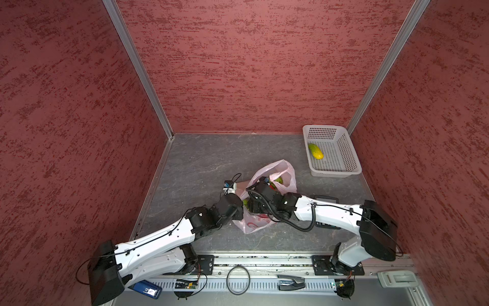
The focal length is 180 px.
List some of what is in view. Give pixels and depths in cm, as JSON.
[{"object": "black cable loop", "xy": [233, 267], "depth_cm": 73.6}, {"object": "black stapler", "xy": [286, 282], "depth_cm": 69.9}, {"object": "grey plastic holder", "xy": [388, 279], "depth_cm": 69.7}, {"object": "aluminium front rail", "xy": [229, 272], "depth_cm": 72.4}]
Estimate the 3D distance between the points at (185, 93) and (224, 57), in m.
0.32
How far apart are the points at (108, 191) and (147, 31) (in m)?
0.69
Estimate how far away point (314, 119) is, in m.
1.18
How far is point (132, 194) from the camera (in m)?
0.88
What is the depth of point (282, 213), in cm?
58.5
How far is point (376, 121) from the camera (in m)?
1.00
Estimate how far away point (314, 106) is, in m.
1.10
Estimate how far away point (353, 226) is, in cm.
45.4
